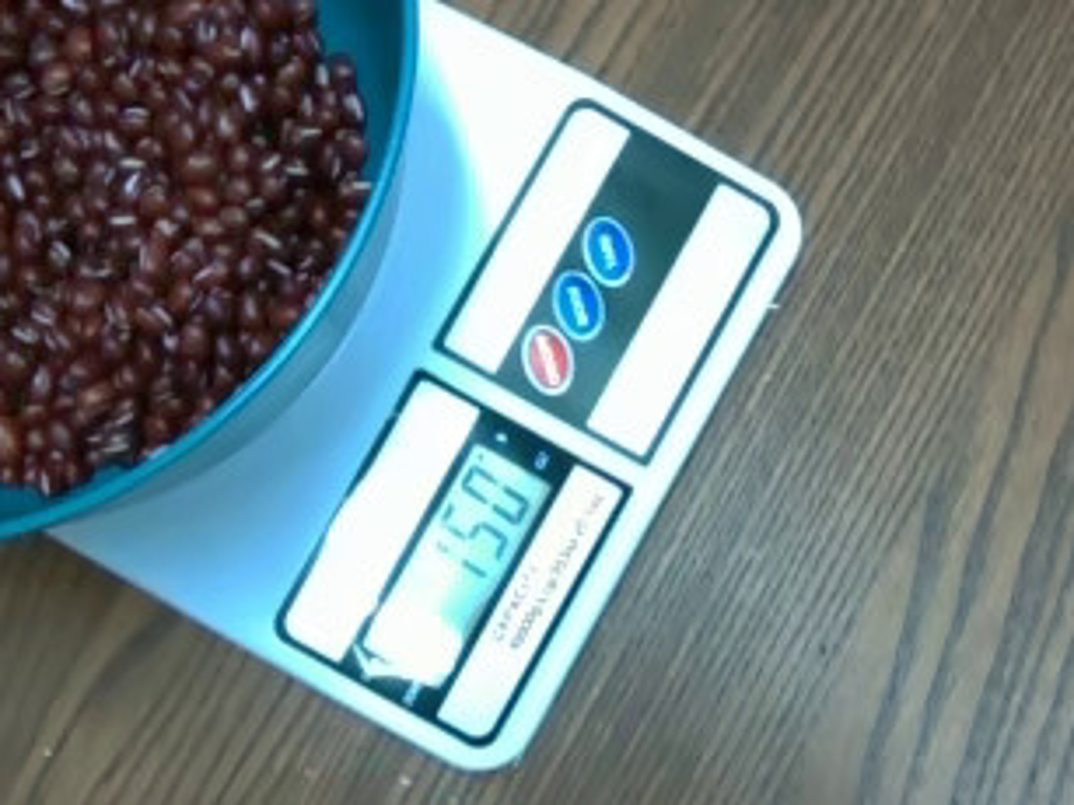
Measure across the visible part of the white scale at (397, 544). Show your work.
Physical size ≈ 15.1 cm
Edge pixels: (276, 666), (606, 89)
Size in the image = sqrt((606 - 276)^2 + (666 - 89)^2) = 665 px
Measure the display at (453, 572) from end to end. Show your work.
Physical size ≈ 5.4 cm
Edge pixels: (396, 673), (516, 463)
Size in the image = sqrt((516 - 396)^2 + (673 - 463)^2) = 242 px
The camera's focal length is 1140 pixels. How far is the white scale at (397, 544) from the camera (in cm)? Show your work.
Distance = focal length * physical size / size in the image = 1140 * 15.1 / 665 = 25.9 cm
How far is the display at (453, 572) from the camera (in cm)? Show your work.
Distance = focal length * physical size / size in the image = 1140 * 5.4 / 242 = 25.4 cm
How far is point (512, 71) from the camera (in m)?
0.261
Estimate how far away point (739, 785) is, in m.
0.260
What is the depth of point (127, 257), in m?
0.226
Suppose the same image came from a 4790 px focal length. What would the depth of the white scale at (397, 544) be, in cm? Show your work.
Distance = focal length * physical size / size in the image = 4790 * 15.1 / 665 = 108.8 cm
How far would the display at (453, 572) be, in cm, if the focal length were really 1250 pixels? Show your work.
Distance = focal length * physical size / size in the image = 1250 * 5.4 / 242 = 27.9 cm
